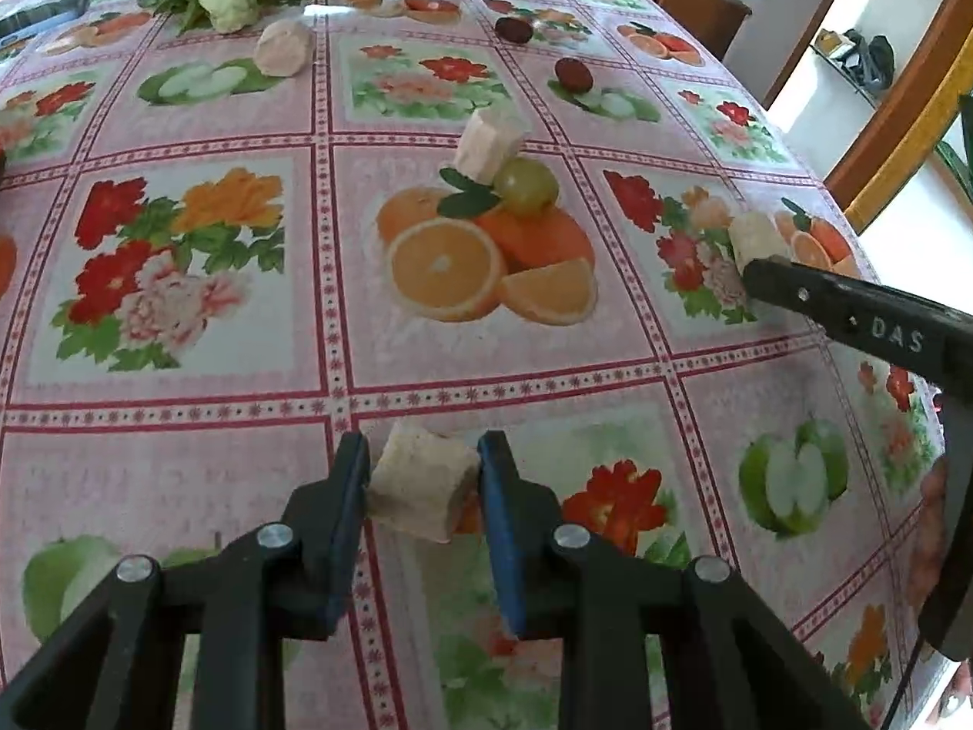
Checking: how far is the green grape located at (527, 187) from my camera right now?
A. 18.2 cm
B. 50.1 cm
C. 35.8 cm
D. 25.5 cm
A

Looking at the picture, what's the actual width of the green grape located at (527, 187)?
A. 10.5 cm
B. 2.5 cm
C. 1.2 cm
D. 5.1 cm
B

